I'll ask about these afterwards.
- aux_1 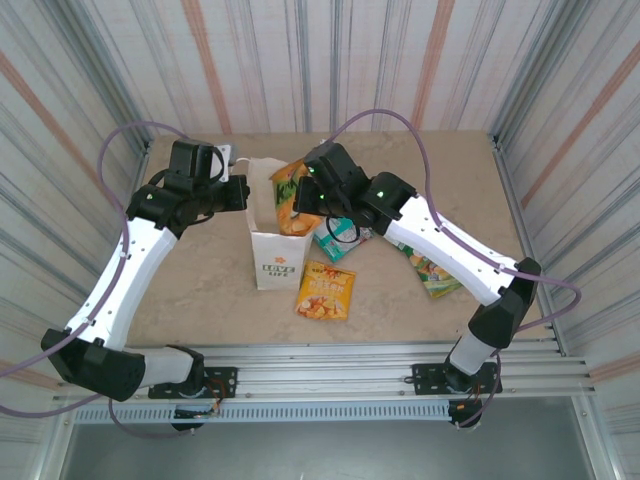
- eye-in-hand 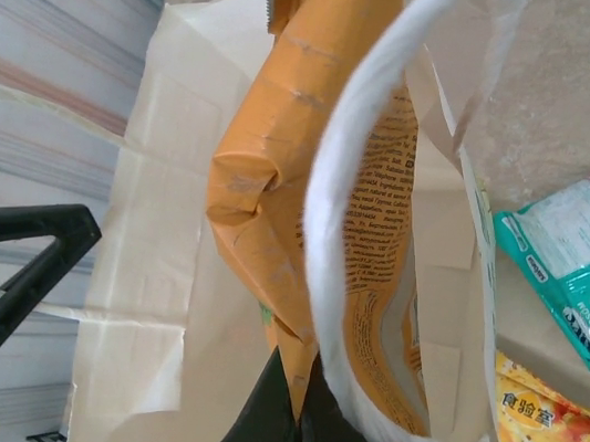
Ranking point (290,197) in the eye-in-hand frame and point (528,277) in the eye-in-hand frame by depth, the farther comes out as point (528,277) in the eye-in-hand frame.
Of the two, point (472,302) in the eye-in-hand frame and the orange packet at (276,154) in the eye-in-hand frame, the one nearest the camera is the orange packet at (276,154) in the eye-in-hand frame.
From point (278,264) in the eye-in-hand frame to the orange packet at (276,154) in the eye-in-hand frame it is 0.9 in.
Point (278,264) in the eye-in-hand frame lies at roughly 3.4 in from the camera.
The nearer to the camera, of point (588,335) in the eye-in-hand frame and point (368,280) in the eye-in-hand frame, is point (368,280) in the eye-in-hand frame.
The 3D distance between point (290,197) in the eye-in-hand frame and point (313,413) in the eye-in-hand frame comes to 1.6 in.
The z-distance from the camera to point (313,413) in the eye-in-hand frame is 2.9 in.
